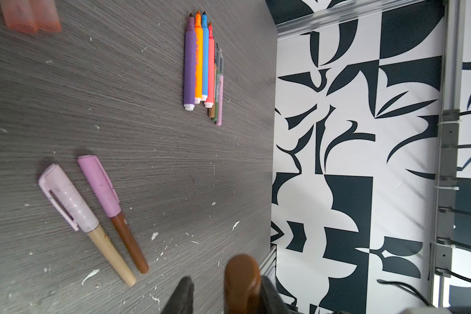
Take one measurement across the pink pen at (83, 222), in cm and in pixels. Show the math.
Physical span ≈ 13.2 cm
Edge pixels: (45, 170), (128, 285)
Span in the image = √((128 − 45)² + (285 − 170)²) = 142 px
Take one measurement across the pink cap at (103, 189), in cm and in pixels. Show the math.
Physical span ≈ 5.8 cm
Edge pixels: (85, 155), (117, 214)
Span in the image = √((117 − 85)² + (214 − 155)²) = 67 px
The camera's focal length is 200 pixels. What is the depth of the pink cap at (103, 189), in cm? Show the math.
Distance from the camera = focal length × physical span / span in the image = 200 × 5.8 / 67 = 17.3 cm
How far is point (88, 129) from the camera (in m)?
0.180
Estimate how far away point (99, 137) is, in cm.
18.8
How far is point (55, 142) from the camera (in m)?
0.159
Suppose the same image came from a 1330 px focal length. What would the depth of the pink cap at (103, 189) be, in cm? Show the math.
Distance from the camera = focal length × physical span / span in the image = 1330 × 5.8 / 67 = 115.1 cm
